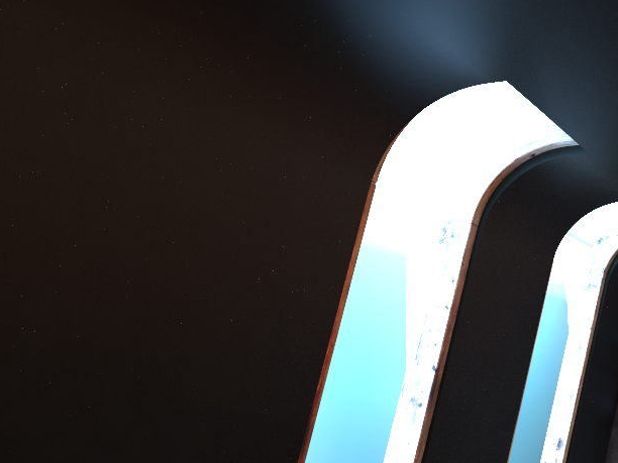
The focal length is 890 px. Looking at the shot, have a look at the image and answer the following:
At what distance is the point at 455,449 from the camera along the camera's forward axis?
572 cm

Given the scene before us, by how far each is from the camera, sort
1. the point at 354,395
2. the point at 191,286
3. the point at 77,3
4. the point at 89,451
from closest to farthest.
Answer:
the point at 77,3
the point at 89,451
the point at 191,286
the point at 354,395

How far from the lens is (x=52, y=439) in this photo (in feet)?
9.07

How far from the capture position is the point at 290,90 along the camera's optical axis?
3291 millimetres

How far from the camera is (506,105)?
601cm

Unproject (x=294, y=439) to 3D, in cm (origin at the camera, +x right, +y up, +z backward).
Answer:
(-7, -88, -400)

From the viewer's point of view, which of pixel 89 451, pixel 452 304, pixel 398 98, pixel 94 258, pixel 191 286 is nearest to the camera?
pixel 94 258

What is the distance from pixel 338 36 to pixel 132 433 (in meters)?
1.55

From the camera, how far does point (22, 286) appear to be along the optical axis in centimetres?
251

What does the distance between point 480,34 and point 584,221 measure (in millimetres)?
7901

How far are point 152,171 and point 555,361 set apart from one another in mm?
8945

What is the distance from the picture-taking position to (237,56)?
297cm

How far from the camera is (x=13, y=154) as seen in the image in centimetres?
237

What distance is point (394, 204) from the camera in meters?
7.18

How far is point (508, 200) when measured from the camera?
5.45 m

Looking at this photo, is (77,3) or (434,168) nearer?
(77,3)

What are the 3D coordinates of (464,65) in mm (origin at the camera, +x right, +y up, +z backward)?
(641, 686, -3614)

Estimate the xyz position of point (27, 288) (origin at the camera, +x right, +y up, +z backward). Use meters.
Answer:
(-0.79, -0.16, -2.53)

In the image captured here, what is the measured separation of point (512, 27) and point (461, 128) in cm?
350

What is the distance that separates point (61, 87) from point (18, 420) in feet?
3.17

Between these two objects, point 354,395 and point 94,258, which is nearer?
point 94,258

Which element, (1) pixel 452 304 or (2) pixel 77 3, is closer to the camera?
(2) pixel 77 3

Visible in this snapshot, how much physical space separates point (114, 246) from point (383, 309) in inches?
170
